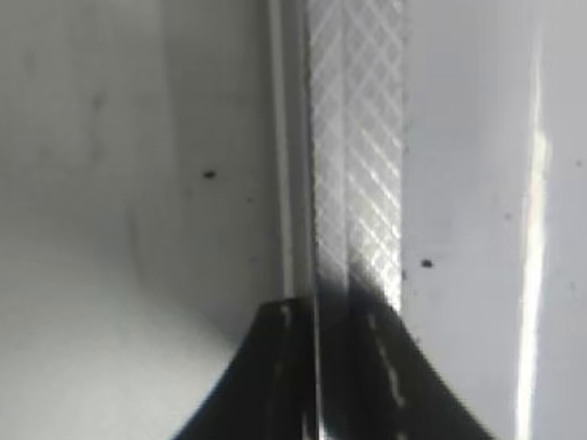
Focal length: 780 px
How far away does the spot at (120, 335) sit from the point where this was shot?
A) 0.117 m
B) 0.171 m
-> A)
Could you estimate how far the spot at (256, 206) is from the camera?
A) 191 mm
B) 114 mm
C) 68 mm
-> B)
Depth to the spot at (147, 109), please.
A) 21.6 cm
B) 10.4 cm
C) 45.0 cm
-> B)
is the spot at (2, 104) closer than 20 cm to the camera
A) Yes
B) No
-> A)
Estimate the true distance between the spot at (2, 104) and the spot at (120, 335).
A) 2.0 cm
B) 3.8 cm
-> B)
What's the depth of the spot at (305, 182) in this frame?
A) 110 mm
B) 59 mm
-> A)
